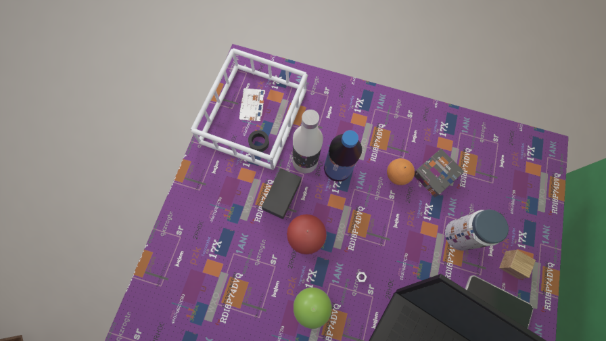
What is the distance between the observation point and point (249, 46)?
1.726 m

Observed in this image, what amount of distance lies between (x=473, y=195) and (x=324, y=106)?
411mm

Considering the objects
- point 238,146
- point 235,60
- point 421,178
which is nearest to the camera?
point 238,146

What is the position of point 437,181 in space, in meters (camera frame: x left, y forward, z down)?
(-0.304, 0.792, 0.025)

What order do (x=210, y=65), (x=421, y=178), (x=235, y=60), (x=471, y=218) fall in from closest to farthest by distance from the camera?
(x=471, y=218)
(x=421, y=178)
(x=235, y=60)
(x=210, y=65)

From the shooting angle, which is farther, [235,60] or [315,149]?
[235,60]

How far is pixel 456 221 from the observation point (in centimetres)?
74.4

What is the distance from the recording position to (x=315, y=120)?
0.604 metres

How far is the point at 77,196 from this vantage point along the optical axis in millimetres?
1471

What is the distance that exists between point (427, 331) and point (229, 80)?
2.363 feet

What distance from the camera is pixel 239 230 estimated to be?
0.771 m

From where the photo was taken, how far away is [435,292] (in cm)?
61.3

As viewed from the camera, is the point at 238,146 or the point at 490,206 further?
the point at 490,206

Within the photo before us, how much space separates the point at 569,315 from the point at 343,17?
5.050ft

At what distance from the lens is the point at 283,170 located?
30.74 inches

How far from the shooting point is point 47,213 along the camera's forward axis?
1445 mm

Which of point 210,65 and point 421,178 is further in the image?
point 210,65

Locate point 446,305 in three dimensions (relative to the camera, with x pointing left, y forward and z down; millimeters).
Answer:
(-258, 629, 242)

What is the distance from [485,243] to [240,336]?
514 mm

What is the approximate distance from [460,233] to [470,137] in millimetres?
274

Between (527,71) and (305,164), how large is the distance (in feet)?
5.118

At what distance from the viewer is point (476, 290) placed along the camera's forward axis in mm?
741

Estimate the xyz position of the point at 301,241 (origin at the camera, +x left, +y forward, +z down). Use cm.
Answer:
(0.2, 69.7, 14.2)
